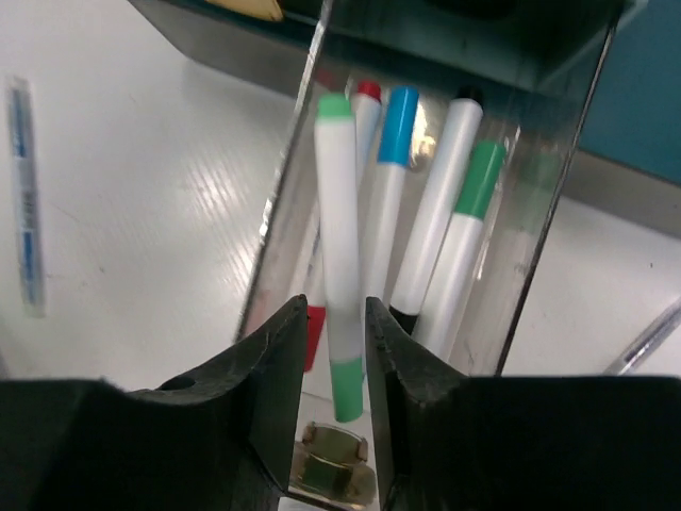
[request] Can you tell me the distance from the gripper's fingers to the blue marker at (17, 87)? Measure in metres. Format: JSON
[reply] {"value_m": 0.28}
